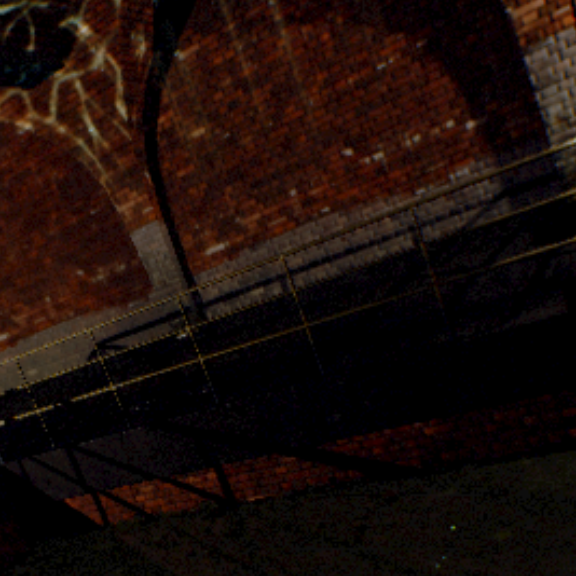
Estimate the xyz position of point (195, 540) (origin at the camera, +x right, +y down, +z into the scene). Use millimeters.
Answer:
(-1128, 3126, 8150)

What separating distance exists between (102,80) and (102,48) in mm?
436

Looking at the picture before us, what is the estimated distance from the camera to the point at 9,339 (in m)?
11.0

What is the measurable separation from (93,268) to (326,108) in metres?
3.96

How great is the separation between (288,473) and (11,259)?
596 centimetres

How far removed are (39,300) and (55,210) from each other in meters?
1.48

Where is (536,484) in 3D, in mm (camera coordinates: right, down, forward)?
(2295, 1912, 6964)

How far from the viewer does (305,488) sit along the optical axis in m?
7.60

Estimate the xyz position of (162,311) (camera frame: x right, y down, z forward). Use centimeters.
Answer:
(-187, 36, 1018)

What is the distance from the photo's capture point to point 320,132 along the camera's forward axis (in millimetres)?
9145

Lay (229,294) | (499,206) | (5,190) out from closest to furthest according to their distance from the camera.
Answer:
(499,206) < (229,294) < (5,190)

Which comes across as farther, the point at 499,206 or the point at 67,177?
the point at 67,177

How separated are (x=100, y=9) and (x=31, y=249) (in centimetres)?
393

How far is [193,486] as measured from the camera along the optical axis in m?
8.00

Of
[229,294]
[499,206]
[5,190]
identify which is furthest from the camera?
[5,190]

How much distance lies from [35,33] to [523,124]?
212 inches

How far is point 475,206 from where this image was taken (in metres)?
8.86

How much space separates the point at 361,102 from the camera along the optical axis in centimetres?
896

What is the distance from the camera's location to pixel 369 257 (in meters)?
9.27

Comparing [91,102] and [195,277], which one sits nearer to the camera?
[91,102]

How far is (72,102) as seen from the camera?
907cm

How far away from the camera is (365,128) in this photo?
9.00 meters

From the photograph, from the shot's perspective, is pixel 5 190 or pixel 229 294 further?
pixel 5 190
